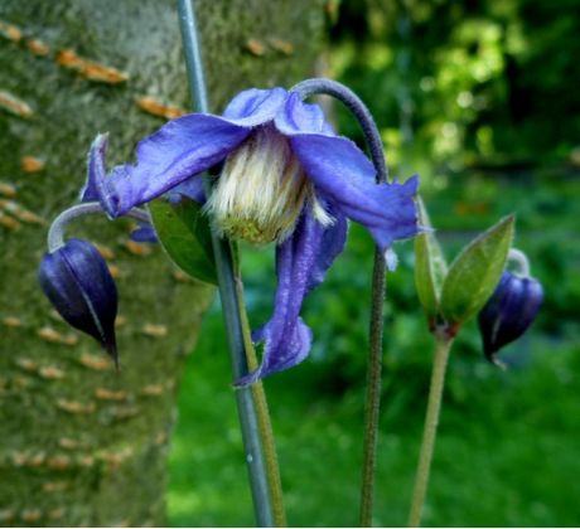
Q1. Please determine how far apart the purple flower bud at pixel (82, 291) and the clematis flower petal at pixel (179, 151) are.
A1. 4.4 cm

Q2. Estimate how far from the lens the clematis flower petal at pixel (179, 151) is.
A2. 21.3 cm

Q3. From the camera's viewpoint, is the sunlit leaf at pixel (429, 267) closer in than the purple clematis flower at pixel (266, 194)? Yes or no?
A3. no

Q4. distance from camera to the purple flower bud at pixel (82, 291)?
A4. 24.7 cm

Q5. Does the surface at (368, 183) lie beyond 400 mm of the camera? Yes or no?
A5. no

